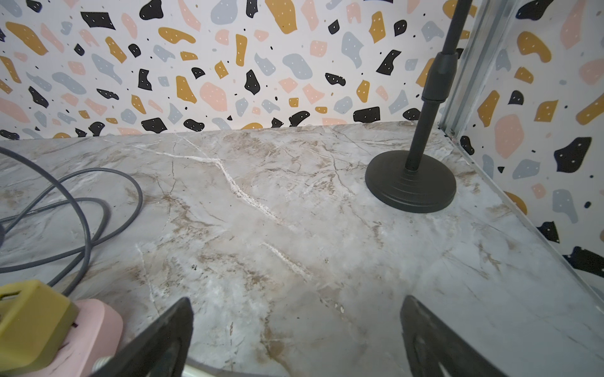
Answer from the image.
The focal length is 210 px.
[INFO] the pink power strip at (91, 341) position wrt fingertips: left 15.6cm / down 8.0cm / forward 3.0cm
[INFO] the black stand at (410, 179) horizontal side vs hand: right
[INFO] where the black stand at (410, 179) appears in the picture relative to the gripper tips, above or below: above
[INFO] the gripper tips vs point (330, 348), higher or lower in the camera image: higher
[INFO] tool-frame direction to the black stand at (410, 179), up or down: down
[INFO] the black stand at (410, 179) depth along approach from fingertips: 19.1cm
